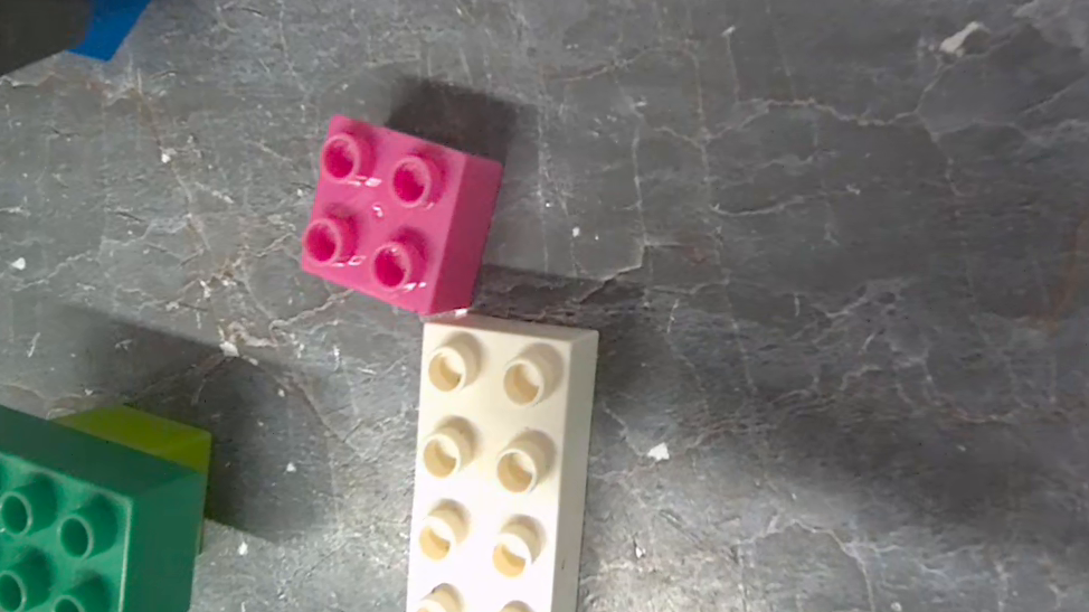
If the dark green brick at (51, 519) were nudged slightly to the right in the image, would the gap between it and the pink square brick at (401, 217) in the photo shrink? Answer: Yes.
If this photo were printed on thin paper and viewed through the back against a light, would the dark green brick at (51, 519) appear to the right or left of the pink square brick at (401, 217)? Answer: Right.
